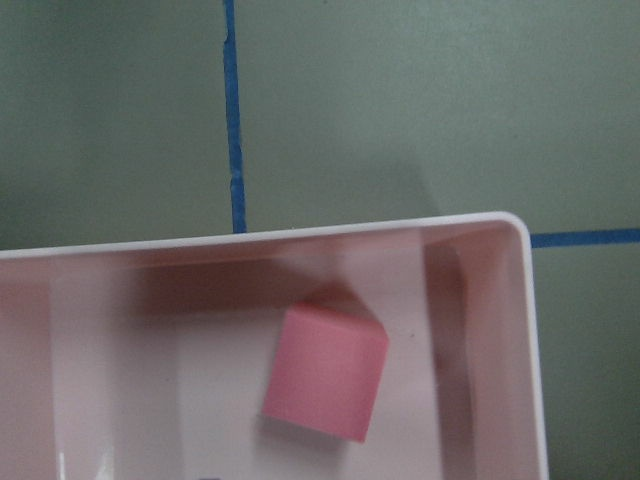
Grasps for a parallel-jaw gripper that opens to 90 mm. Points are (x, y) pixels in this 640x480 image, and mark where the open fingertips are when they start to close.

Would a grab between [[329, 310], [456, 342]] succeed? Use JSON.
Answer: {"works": false, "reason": "finger_hits_object"}

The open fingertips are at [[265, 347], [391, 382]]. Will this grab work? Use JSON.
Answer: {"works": true}

